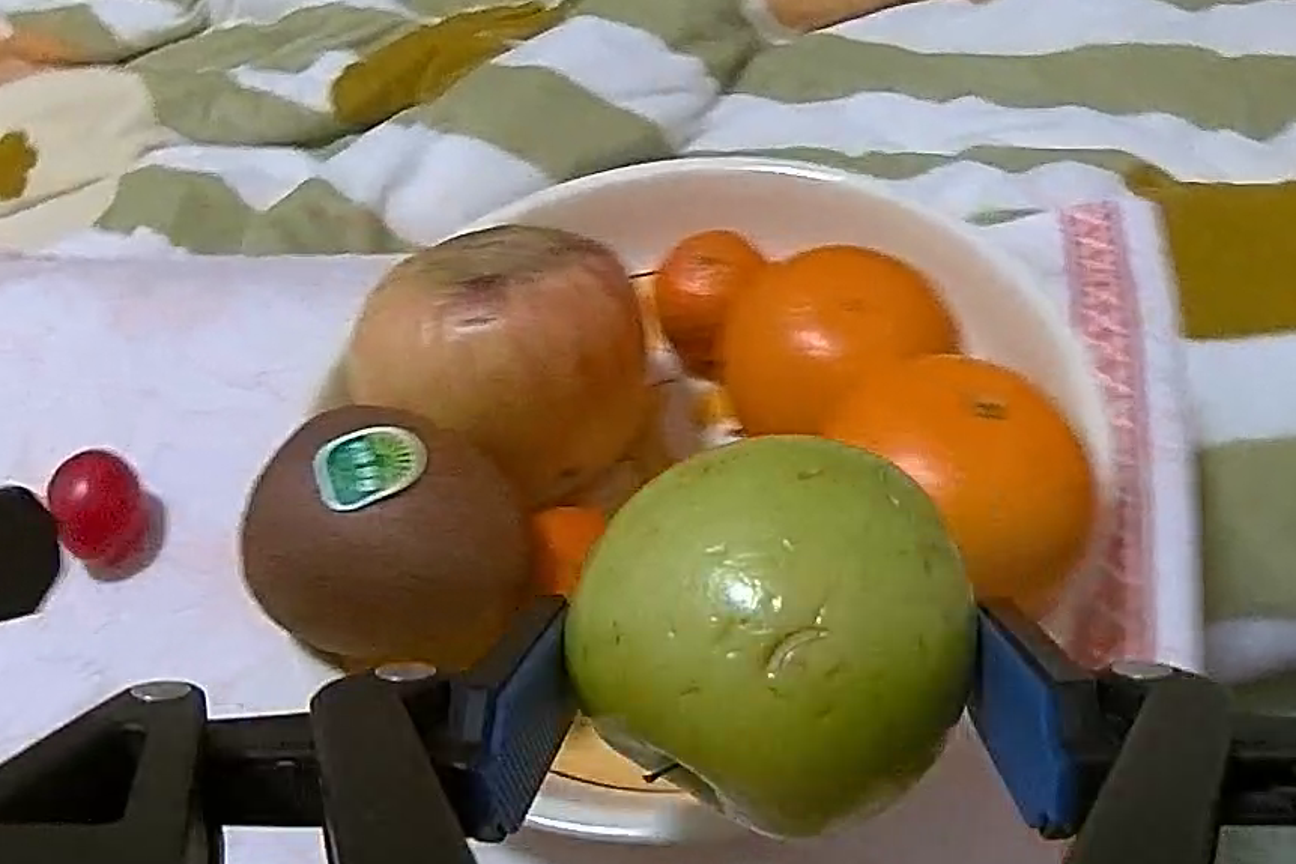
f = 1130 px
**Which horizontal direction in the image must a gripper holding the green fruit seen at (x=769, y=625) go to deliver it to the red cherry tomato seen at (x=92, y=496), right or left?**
left

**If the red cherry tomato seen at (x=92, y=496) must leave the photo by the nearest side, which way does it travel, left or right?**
left

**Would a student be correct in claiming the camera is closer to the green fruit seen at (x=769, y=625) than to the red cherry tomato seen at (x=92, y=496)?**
yes

